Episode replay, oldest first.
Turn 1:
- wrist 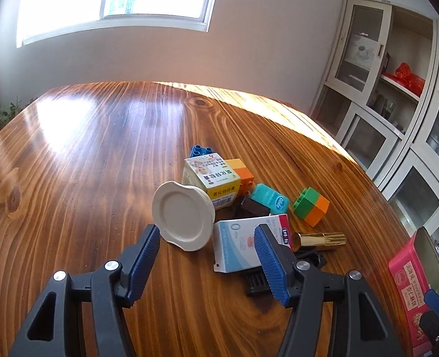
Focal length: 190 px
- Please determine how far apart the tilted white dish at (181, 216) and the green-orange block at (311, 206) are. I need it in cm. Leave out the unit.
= 16.5
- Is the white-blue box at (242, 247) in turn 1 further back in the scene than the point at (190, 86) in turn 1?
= No.
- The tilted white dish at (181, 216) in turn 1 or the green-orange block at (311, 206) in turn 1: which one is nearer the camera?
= tilted white dish
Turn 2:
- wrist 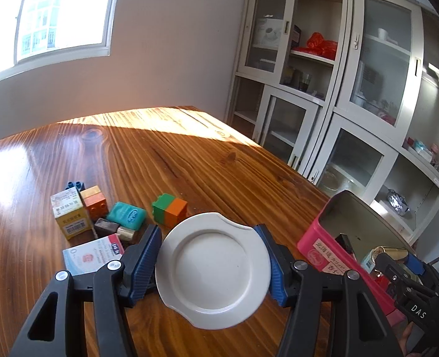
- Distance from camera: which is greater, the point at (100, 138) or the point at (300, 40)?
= point at (300, 40)
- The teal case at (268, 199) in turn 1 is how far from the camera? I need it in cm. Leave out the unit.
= 23.1
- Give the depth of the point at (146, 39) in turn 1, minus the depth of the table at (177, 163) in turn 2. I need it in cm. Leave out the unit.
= 42.7
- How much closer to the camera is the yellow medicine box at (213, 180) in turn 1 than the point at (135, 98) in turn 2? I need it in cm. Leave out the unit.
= 88.6
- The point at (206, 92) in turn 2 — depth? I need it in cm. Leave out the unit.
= 136.2
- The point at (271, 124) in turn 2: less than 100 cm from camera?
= No.
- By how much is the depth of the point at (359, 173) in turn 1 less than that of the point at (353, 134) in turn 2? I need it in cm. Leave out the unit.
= 39.4
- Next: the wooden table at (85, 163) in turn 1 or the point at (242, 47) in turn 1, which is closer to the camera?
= wooden table at (85, 163) in turn 1
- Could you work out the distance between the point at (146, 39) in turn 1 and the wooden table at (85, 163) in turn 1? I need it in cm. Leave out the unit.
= 100.4
